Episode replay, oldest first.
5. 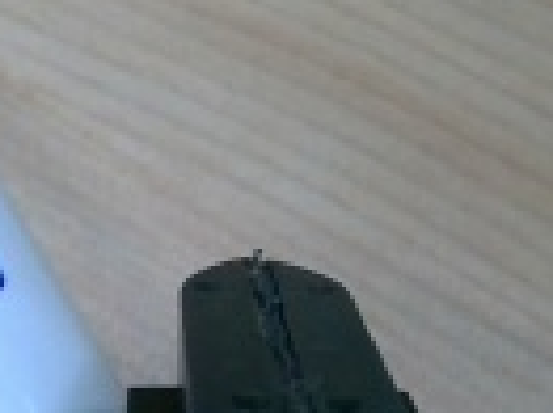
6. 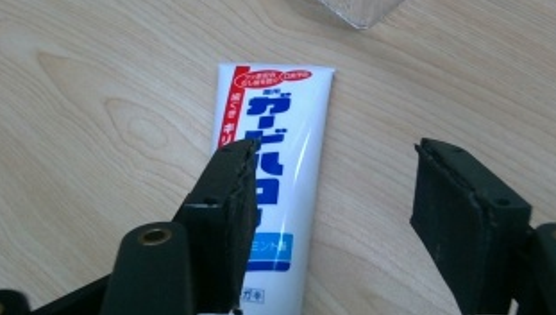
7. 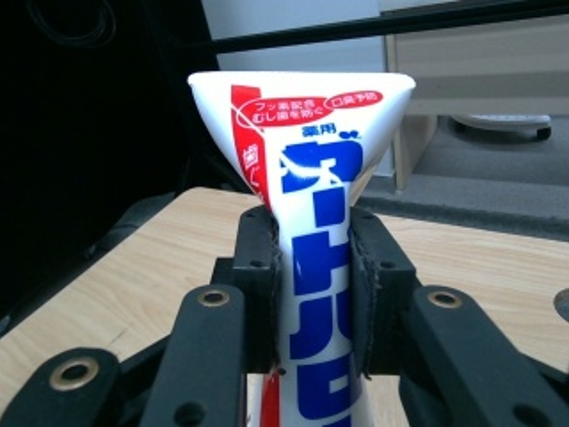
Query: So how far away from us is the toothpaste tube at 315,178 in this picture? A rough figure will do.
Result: 89 millimetres
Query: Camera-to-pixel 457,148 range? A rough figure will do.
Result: 1796 millimetres
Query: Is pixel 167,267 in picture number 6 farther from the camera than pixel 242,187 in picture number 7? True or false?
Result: false
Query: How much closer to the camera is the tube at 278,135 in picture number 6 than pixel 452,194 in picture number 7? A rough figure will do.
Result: 1334 millimetres
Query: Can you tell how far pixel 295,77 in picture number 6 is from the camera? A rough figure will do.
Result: 196 millimetres
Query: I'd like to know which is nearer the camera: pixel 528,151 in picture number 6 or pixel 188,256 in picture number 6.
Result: pixel 188,256 in picture number 6
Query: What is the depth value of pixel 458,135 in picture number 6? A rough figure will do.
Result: 189 millimetres
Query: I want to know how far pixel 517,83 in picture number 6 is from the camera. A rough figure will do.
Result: 196 millimetres
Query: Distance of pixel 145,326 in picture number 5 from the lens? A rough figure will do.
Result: 132 millimetres
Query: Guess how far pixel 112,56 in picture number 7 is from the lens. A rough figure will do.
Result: 1202 millimetres
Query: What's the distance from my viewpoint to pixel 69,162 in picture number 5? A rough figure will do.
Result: 144 millimetres
